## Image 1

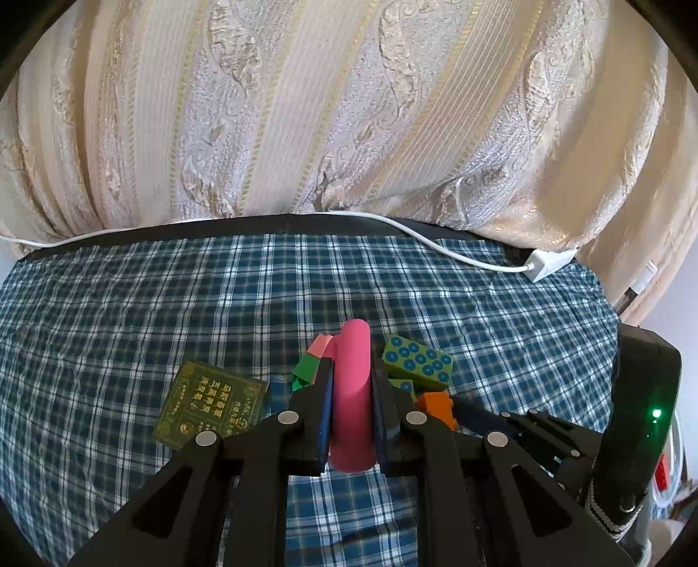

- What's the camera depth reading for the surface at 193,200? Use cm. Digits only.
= 29.0
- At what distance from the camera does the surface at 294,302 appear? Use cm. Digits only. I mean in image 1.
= 24.8
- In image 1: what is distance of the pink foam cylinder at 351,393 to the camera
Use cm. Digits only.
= 9.8
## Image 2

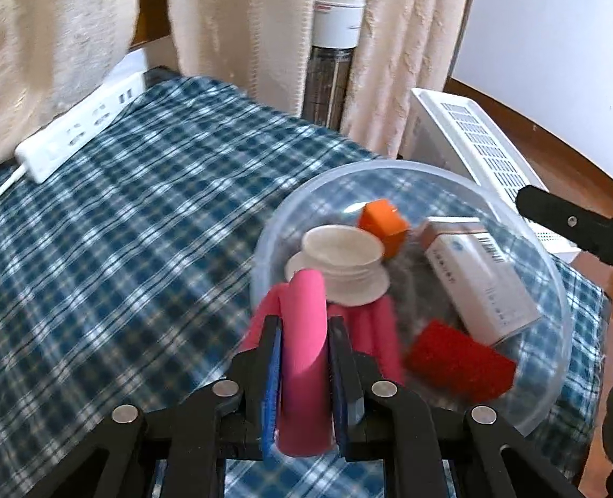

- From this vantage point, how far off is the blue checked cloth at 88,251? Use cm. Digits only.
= 21.8
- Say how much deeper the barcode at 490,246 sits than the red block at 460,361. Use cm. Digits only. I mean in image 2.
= 6.6
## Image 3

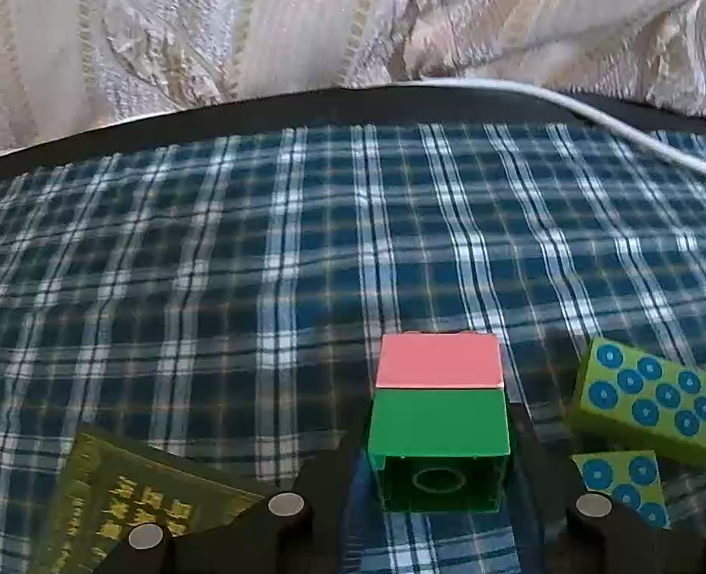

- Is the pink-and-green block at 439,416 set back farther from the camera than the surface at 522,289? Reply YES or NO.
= NO
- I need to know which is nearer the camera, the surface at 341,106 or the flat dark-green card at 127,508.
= flat dark-green card at 127,508
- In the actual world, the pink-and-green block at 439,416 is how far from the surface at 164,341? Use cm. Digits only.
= 11.2
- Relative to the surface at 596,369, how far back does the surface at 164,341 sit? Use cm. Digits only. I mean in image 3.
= 3.4
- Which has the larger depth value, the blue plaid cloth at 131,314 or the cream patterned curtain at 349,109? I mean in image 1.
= cream patterned curtain
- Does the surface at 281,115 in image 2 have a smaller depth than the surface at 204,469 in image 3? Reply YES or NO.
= NO
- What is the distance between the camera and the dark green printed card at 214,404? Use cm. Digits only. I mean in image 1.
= 14.4
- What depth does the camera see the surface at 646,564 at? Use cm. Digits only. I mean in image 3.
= 5.4
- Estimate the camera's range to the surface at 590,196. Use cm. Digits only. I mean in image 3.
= 21.5
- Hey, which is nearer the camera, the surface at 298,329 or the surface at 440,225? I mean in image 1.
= surface at 298,329
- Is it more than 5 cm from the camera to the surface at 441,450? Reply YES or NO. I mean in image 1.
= YES
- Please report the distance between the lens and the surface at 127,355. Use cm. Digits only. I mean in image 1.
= 17.6
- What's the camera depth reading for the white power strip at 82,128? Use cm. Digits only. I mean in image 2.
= 29.0
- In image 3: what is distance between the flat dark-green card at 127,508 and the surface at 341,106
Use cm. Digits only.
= 23.7
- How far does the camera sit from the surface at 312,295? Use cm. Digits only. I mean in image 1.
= 25.7
